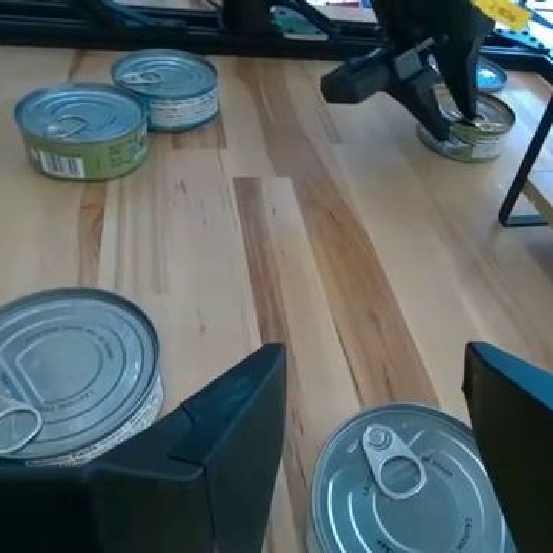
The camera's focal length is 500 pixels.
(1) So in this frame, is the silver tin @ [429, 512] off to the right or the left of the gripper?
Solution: right
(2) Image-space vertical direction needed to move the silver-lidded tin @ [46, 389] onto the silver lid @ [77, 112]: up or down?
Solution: up
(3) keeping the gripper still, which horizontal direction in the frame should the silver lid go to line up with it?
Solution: right
